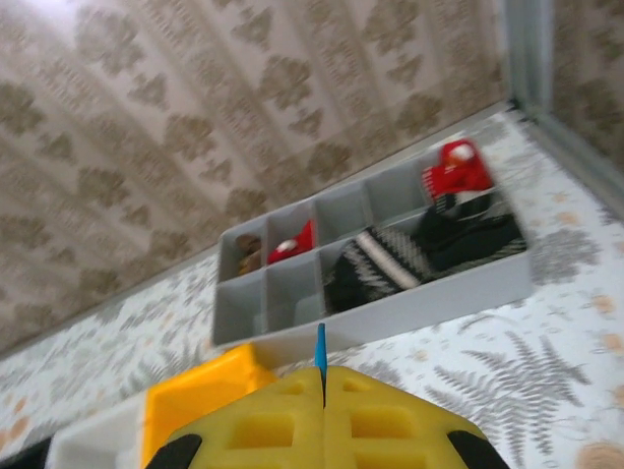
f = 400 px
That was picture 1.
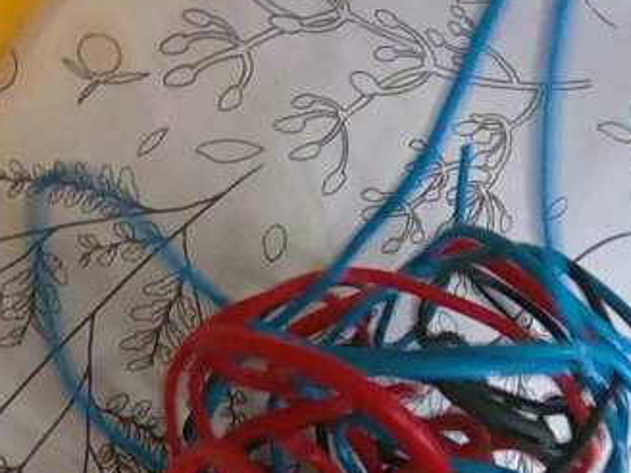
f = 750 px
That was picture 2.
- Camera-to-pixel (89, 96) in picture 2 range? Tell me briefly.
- The depth is 12.0 cm.
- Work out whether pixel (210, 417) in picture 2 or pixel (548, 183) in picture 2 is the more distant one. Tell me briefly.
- I'd go with pixel (548, 183) in picture 2.
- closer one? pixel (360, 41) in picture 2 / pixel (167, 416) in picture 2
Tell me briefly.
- Should be pixel (167, 416) in picture 2.
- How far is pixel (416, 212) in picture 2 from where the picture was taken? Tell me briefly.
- The depth is 14.2 cm.
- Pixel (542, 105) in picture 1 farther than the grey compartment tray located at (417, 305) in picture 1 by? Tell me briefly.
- About 17.1 cm.
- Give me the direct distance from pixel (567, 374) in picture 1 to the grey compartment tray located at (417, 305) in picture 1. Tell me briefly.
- My estimate is 13.1 cm.
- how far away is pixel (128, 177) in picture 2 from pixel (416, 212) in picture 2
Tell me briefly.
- About 5.3 cm.
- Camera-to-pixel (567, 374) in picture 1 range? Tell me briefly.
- About 31.7 cm.
